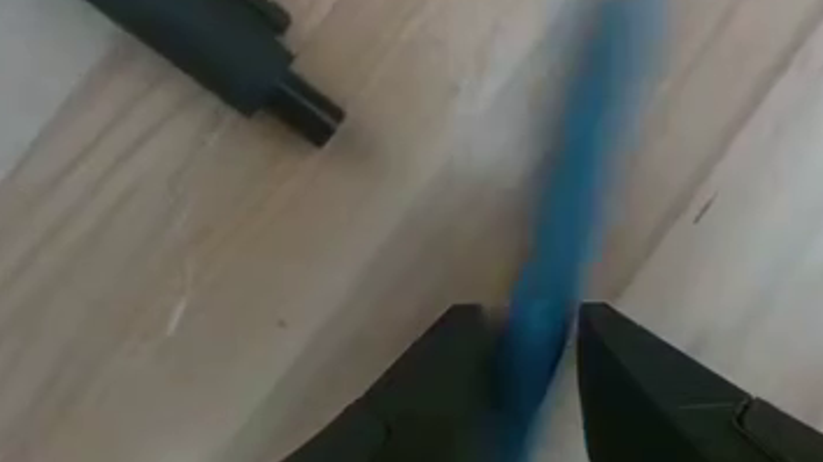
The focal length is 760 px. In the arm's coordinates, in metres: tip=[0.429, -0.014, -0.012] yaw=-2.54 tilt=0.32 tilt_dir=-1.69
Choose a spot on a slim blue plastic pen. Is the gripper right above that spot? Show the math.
Slim blue plastic pen: at (575, 177)
Going straight down, the gripper lands at: (526, 323)
Offset right in the image ≈ 0.008 m
Offset up in the image ≈ 0.022 m
Image right, in the arm's axes = (cos(yaw), sin(yaw)) = (cos(-2.54), sin(-2.54)) = (-0.824, -0.566)
Image up, in the arm's axes = (-sin(yaw), cos(yaw)) = (0.566, -0.824)
Move = offset right × image right + offset up × image up = 0.008 × (-0.824, -0.566) + 0.022 × (0.566, -0.824) = (0.006, -0.023) m
Goal = tip + move = (0.429, -0.014) + (0.006, -0.023) = (0.435, -0.037) m
Distance to move = √(0.006² + (-0.023)²) = 0.024 m
Lined up (within 0.02 m)? 0.024 ≥ 0.02, so no
